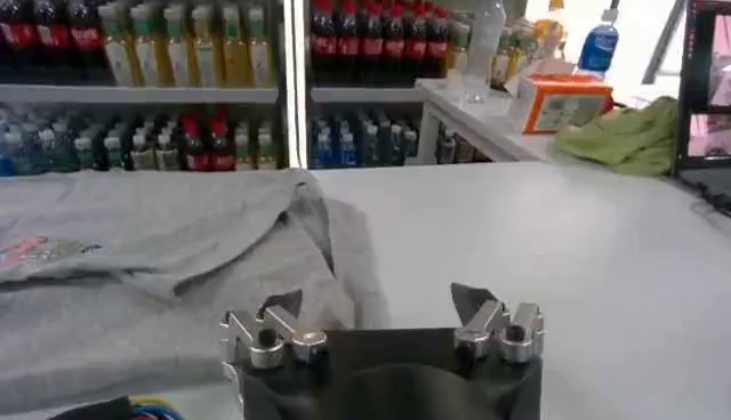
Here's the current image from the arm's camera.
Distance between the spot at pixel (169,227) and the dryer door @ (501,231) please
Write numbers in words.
Not found
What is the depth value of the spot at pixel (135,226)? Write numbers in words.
Thirty-three centimetres
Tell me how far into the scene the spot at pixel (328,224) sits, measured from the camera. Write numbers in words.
Thirty-six centimetres
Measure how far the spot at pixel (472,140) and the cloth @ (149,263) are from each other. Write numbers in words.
Sixty-eight centimetres
